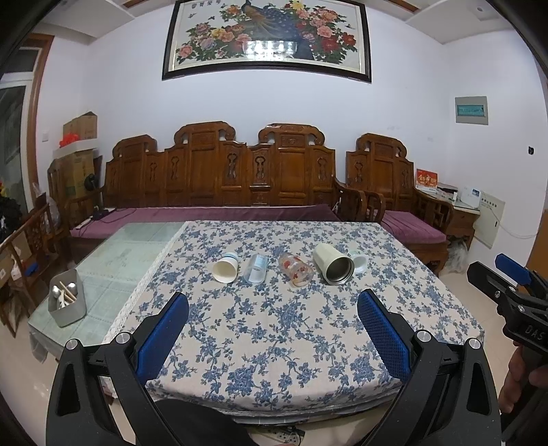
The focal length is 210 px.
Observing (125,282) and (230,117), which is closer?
(125,282)

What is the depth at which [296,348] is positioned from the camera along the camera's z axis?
38.2cm

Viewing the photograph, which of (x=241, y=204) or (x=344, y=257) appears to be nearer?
(x=344, y=257)

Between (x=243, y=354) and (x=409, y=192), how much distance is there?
191.4 centimetres

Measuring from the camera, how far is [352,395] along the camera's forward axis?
29.0 centimetres

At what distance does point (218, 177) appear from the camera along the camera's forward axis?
1577 mm

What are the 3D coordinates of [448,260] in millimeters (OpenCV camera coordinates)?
(1530, 242, 1358)

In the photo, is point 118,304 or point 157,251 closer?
point 118,304

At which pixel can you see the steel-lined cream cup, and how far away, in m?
(333, 263), 0.599 m

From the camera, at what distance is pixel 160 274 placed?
57.7 cm

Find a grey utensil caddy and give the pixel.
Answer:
[67, 301]

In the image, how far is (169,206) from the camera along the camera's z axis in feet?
5.25

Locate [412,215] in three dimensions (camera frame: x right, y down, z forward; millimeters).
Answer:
(1174, -145, 1495)

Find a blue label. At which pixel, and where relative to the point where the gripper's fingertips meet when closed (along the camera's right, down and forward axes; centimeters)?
(256,269), offset (-4.7, 6.3, 43.4)

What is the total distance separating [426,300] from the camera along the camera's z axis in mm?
480

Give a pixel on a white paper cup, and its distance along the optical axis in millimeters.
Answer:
(226,268), 565 millimeters

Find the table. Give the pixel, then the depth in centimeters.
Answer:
[212,360], 34.1 centimeters

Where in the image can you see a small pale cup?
(358, 262)

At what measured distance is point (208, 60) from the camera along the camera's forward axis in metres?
1.25

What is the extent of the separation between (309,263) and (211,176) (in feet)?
3.98

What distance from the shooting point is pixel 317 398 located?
28.4 centimetres

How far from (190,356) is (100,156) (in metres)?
2.21

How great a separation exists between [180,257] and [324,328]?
1.699 ft
